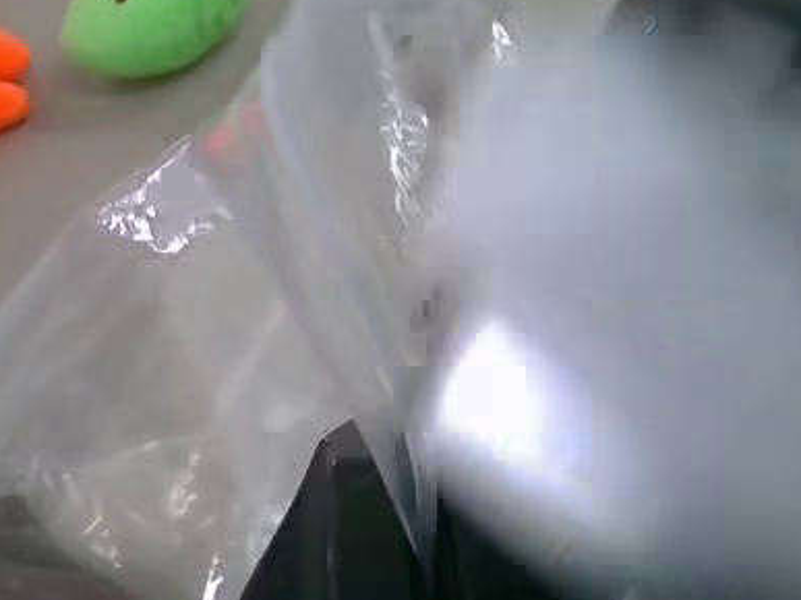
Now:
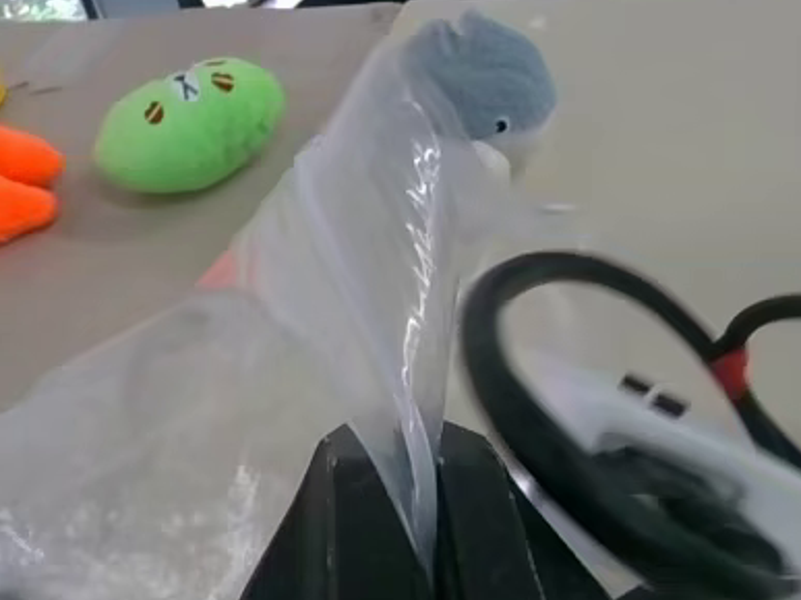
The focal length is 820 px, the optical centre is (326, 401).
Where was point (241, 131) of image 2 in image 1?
[211, 4]
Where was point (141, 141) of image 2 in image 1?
[109, 23]
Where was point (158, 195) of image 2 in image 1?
[132, 80]
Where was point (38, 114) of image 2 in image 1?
[1, 9]
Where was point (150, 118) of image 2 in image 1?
out of view
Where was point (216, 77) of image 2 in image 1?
out of view
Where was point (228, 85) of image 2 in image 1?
out of view
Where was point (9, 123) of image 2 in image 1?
out of view
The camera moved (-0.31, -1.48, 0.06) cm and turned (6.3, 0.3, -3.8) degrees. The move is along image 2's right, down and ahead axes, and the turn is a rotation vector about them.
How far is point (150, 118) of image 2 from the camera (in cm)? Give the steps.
In image 1: out of view, so can't triangulate
Estimated depth ≈ 38.6 cm
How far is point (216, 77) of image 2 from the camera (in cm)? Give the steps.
In image 1: out of view, so can't triangulate
Estimated depth ≈ 39.4 cm
